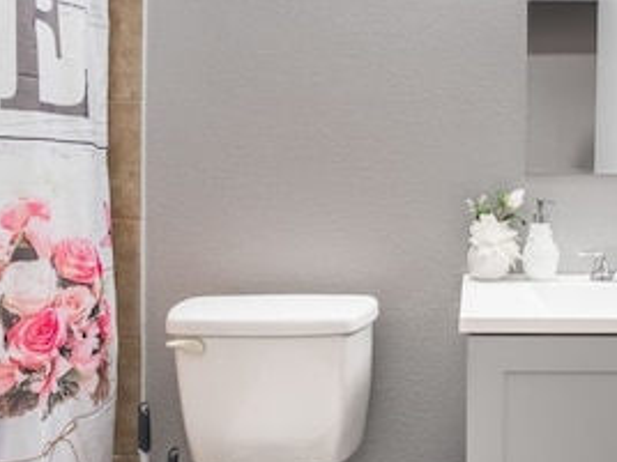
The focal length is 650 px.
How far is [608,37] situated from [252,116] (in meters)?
0.94

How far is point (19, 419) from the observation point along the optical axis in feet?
4.74

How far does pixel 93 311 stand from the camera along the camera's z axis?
164 centimetres

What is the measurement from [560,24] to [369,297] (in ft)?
2.79

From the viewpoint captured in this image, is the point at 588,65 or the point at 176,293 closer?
the point at 588,65

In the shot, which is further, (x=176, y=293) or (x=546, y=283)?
(x=176, y=293)

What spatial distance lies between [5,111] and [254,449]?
0.86m

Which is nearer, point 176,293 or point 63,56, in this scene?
point 63,56

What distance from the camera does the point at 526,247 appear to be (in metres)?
1.54

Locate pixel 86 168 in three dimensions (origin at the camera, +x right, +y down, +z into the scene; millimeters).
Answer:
(-472, -145, 1602)

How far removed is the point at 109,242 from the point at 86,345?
25 cm

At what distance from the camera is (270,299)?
163cm

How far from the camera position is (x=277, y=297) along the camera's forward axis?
65.0 inches

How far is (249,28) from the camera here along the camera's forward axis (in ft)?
5.64

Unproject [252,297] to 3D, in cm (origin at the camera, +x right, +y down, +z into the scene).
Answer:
(-12, 16, 167)

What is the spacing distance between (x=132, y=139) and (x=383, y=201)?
655 mm

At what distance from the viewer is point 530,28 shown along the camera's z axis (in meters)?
1.55

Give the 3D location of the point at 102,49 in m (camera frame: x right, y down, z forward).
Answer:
(-0.47, -0.44, 1.68)

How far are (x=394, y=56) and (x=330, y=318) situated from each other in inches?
27.0

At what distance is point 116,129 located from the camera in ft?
5.88

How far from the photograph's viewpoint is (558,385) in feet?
3.69
